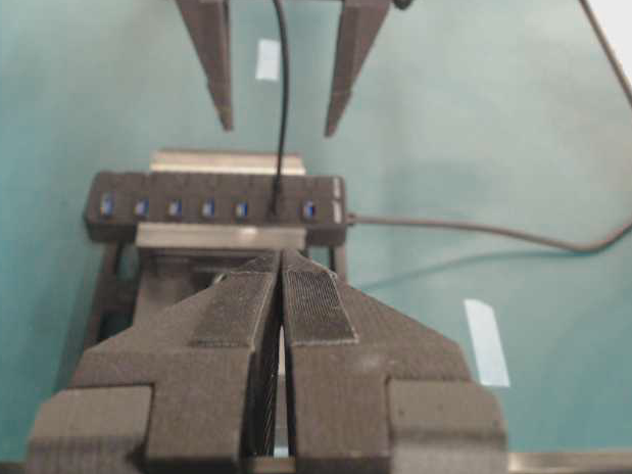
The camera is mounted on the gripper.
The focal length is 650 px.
The distance between the lens and the surface at x=473, y=229 is 47.0cm.
The distance separating the surface at x=404, y=162 and the surface at x=424, y=148 is roughly 2.4cm.
In this image, the surface at x=68, y=10 is behind the surface at x=123, y=142 by roughly 11.2cm.
From the lens, the surface at x=424, y=148 is about 52.5cm away.
The surface at x=33, y=22 is farther from the camera than the surface at x=404, y=162 by 8.8cm.
